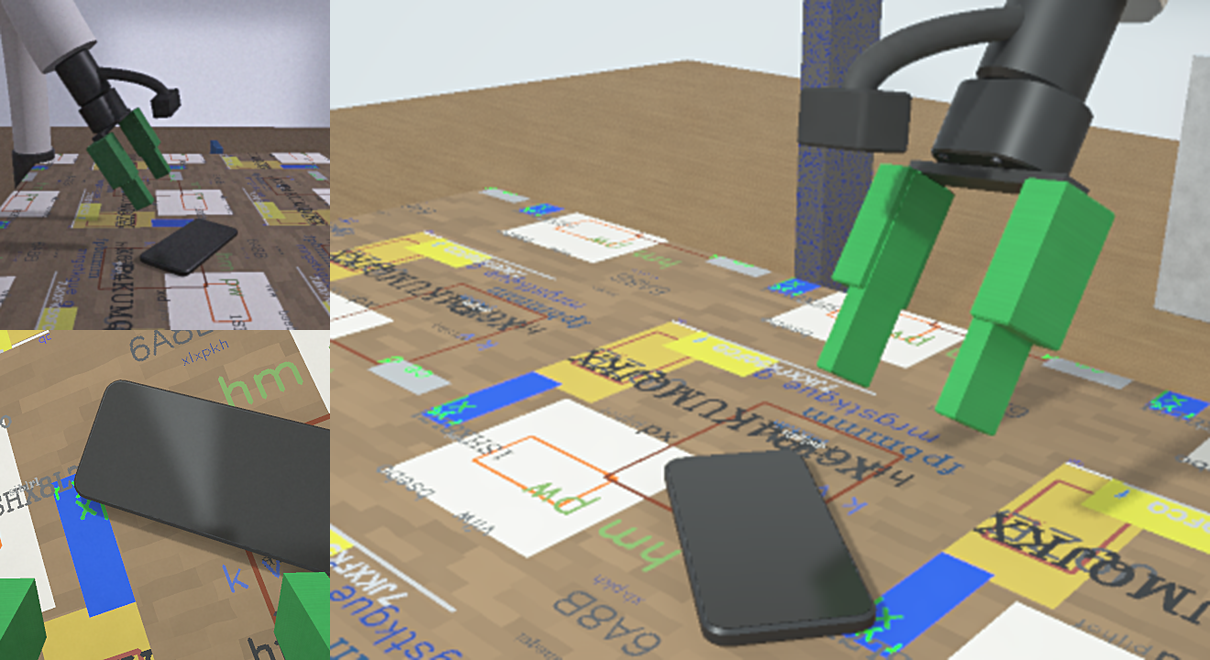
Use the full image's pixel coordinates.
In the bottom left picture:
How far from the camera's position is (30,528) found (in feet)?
0.585

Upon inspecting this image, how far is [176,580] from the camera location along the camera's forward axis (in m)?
0.163

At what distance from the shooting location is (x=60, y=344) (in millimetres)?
191

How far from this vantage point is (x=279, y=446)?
0.157 meters

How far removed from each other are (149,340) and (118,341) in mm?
18

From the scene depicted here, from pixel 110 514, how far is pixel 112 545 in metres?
0.017

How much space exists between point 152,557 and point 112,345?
12.3 centimetres

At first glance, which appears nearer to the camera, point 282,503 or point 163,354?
point 282,503

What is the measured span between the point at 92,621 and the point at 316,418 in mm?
156

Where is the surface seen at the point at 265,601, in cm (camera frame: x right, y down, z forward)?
(4.9, 5.2, 15.6)

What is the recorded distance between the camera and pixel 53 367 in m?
0.190

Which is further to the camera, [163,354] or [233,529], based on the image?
[163,354]

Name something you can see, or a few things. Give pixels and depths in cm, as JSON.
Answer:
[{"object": "phone", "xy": [229, 474], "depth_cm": 15.9}]

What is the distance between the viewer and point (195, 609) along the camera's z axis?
16.0cm

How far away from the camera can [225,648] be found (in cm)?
15.6

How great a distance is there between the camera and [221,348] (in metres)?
0.177

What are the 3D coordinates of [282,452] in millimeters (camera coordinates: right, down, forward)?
(57, -21, 157)

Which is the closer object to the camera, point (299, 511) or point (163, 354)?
point (299, 511)
